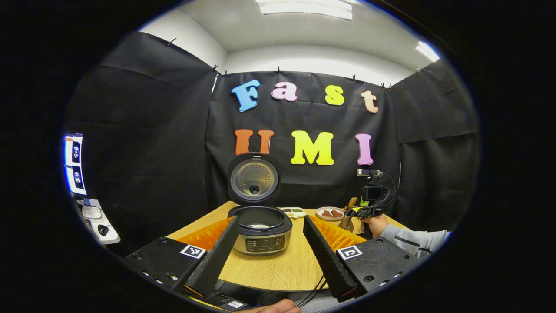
Can you tell how far point <349, 203> is from the camera? Answer: approximately 47.9 cm
Depth difference? point <200, 94> vs. point <187, 231>. Answer: approximately 49.2 cm
whats closer to the camera point <227, 195> or point <312, 214> Answer: point <312, 214>
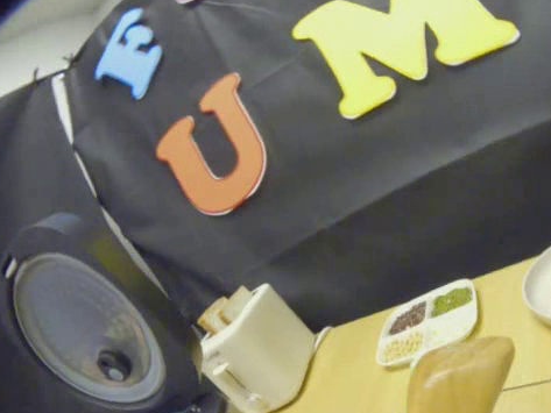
Can you tell how far point <500, 212> is from the camera? Answer: approximately 54.9 cm
Depth difference? point <459, 229> vs. point <438, 343>. Answer: approximately 19.9 cm
whats closer to the camera point <265, 91> or point <136, 336> Answer: point <136, 336>
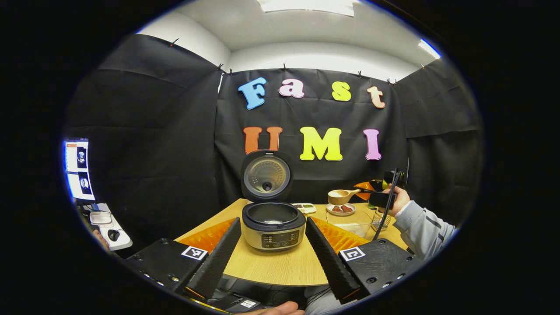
Can you tell how far point <267, 100> is from the camera? Answer: approximately 109.7 cm
whats closer to the camera point <280, 92> or point <250, 212> Answer: point <250, 212>
